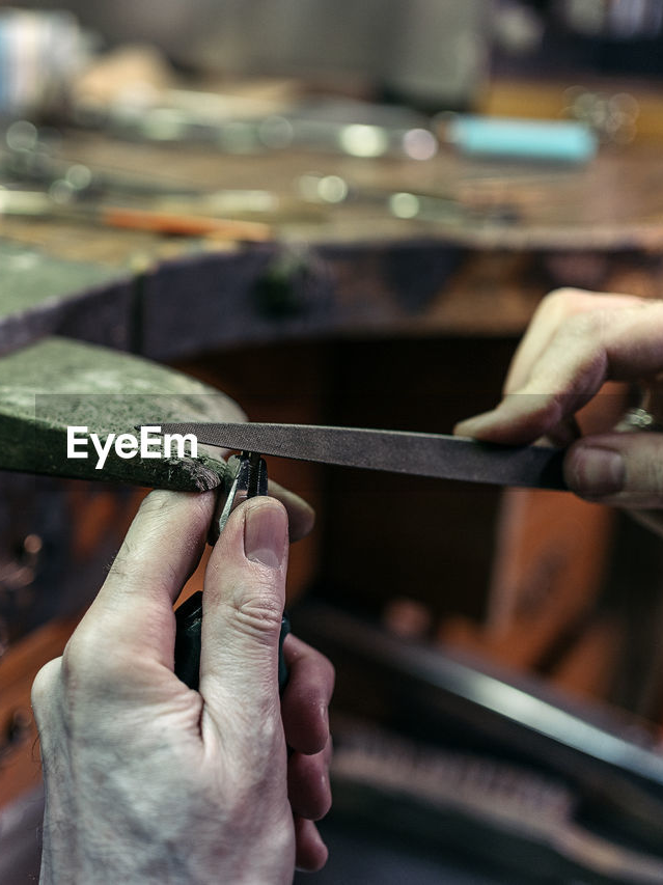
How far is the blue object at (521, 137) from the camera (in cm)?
145.3
